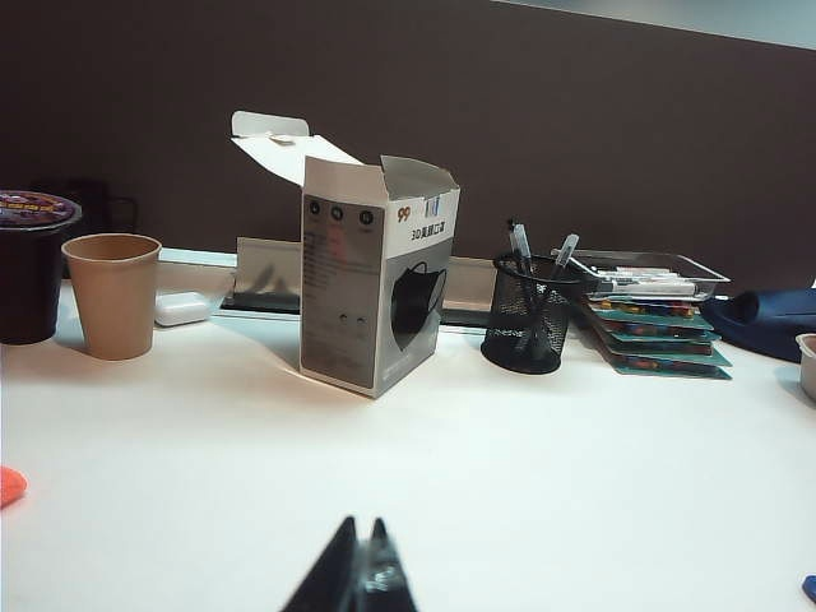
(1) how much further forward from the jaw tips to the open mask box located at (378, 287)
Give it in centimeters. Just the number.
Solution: 34.0
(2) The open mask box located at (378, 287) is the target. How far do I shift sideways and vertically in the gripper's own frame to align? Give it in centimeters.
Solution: 2.6 to the left, then 12.7 down
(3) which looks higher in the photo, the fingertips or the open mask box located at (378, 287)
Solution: the open mask box located at (378, 287)
